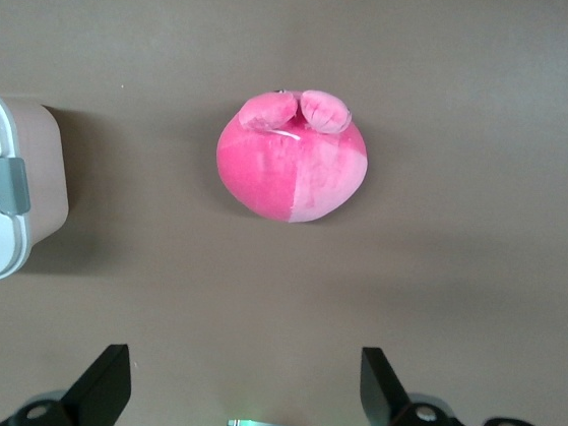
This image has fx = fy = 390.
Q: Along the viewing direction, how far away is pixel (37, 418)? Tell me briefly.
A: Maybe 101 mm.
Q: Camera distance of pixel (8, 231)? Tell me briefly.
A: Approximately 441 mm.
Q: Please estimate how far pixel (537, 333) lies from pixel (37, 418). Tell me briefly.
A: I get 708 mm.
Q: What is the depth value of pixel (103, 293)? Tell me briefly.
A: The depth is 629 mm.
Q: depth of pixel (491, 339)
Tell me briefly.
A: Depth: 625 mm.
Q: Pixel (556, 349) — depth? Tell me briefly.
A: 625 mm or so.
